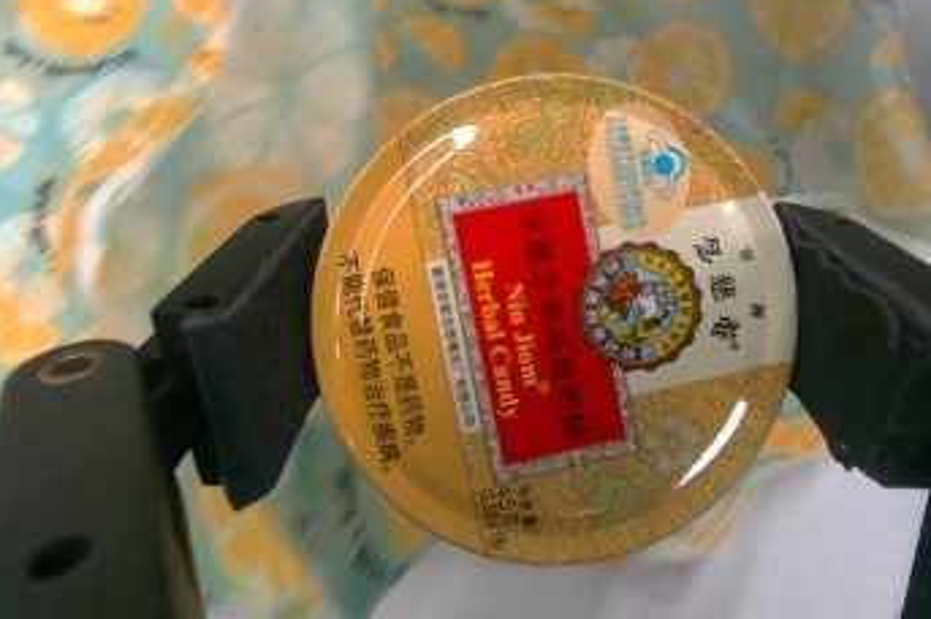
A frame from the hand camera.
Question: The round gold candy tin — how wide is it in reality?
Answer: Around 6.3 cm

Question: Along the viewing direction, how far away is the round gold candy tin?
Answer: Around 7.5 cm

